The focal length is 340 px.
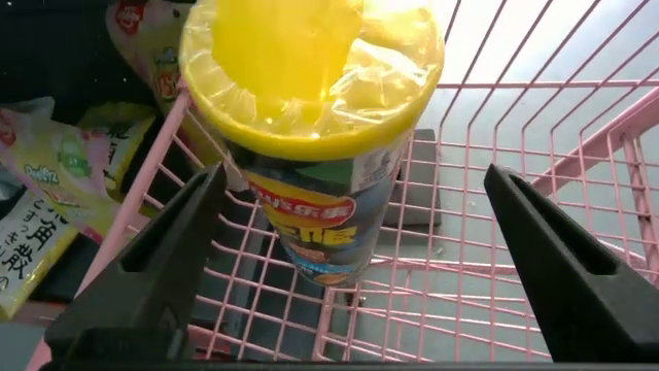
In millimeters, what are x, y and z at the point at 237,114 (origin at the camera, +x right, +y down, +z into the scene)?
(-21, -17, 80)

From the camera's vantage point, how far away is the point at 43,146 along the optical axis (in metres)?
0.273

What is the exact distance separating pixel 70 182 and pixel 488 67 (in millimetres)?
1208

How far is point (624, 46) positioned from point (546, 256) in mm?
1379

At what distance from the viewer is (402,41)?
89mm

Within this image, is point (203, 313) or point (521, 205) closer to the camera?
point (521, 205)

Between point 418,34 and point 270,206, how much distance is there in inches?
3.06

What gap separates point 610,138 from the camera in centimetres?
33.0

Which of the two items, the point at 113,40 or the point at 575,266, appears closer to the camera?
the point at 575,266

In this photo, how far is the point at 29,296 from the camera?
41.5 cm

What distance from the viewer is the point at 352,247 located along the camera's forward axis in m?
0.168

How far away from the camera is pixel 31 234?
0.431 m

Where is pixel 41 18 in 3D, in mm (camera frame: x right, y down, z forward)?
(-319, -189, 382)

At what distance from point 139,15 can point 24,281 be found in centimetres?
33.7

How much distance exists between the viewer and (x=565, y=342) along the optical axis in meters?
0.079

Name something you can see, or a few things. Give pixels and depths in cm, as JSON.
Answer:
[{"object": "yellow-lidded cylindrical chip can", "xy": [310, 104], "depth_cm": 8.1}]

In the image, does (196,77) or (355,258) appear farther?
(355,258)

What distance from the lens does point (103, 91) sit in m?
0.509
